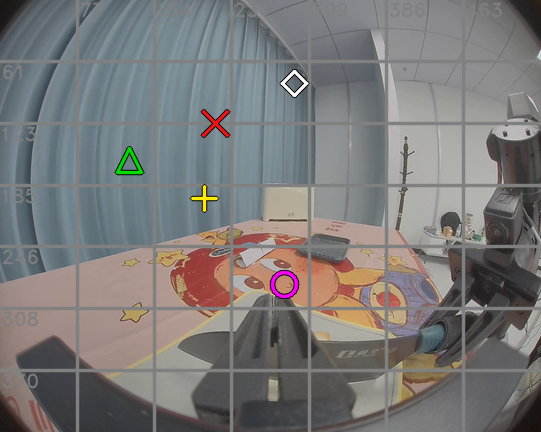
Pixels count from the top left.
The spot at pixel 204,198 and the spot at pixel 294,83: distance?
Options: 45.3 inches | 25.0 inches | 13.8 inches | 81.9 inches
81.9 inches
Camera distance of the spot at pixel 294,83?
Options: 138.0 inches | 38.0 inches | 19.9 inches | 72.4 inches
72.4 inches
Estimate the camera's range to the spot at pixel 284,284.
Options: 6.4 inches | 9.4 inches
9.4 inches
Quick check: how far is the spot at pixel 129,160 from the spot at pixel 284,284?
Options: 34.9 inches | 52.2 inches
34.9 inches
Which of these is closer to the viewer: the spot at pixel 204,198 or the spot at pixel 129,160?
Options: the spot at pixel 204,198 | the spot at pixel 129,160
the spot at pixel 129,160
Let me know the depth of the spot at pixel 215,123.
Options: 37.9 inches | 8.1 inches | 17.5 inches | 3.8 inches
37.9 inches
